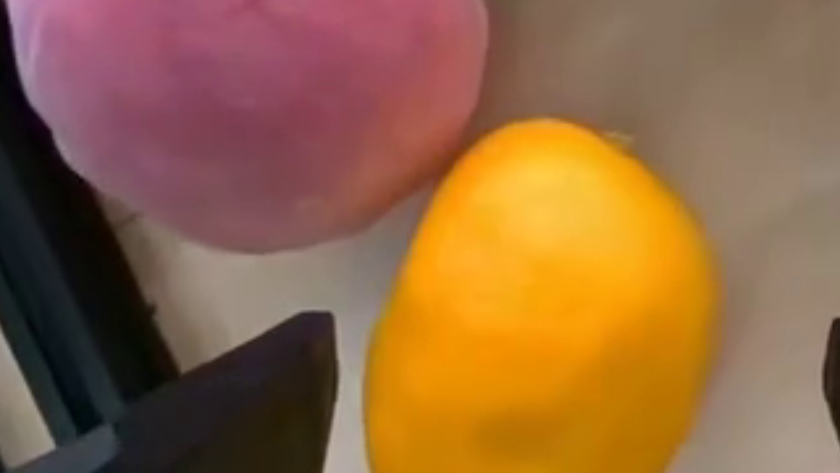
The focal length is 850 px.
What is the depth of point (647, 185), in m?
0.137
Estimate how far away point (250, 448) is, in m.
0.078
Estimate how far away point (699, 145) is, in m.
0.161
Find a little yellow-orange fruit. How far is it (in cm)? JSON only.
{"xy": [539, 340], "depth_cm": 13.0}
